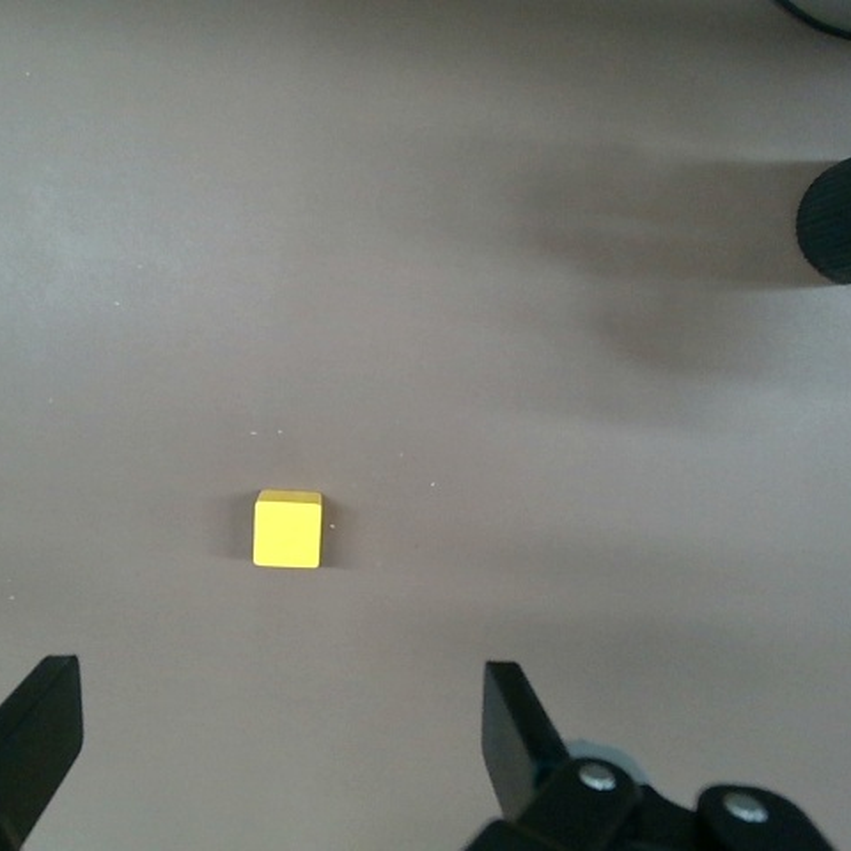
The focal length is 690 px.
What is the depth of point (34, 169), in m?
0.546
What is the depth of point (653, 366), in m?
0.551
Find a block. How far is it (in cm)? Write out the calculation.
Pixel: (286, 530)
Edges: (254, 529), (323, 529)
Apparent size = 323 − 254 = 69 px
True size ≈ 5.2 cm
Depth = focal length × true size ÷ apparent size = 690 × 5.2 ÷ 69 = 52.0 cm
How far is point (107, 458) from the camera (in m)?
0.565
